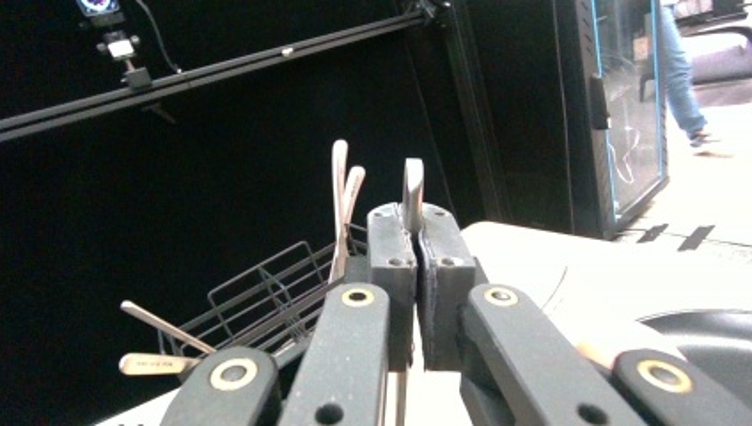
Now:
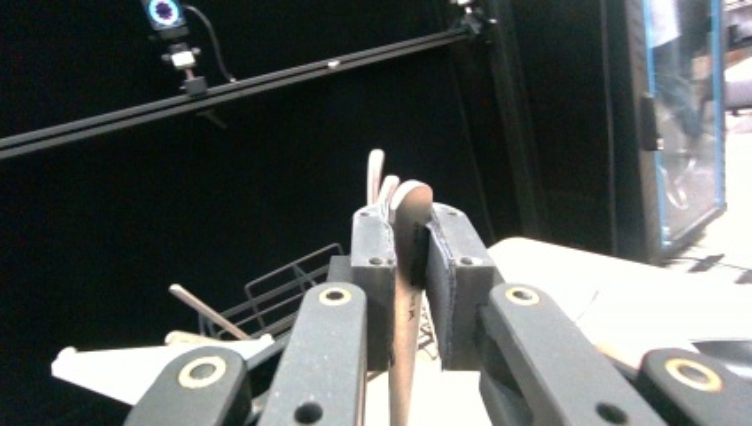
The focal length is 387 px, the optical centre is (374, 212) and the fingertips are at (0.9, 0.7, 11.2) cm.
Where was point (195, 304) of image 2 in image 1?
[152, 319]
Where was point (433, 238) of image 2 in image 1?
[419, 238]
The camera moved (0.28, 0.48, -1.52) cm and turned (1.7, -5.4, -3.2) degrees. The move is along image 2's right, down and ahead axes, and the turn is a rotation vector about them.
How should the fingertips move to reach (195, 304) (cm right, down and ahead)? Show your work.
Match in image 1: (152, 319)
Lens distortion: small
With the camera's turn undone = (152, 319) rotated by (-1.7, 5.4, 3.2) degrees = (191, 315)
Shift in y = 315 - 304 = 11 px
Pixels from centre = 315 - 212 = 103 px
Depth = (focal length * move down - pixels from centre * move ahead) / shift = (387 * 0.48 - 103 * (-1.52)) / 11 = (185.76 - (-156.56)) / 11 = 342.32 / 11 = 31.1 cm
Right of the camera = (x - centre x) * depth / focal length = (195 - 374) * 31.1 / 387 = -14.4 cm
Down from the camera = (y - centre y) * depth / focal length = (304 - 212) * 31.1 / 387 = 7.4 cm
From the fingertips = (right, down, depth) - fingertips = (-14.4, 7.4, 31.1) - (0.9, 0.7, 11.2) = (-15.3, 6.7, 19.9) cm
Between the fingers? no
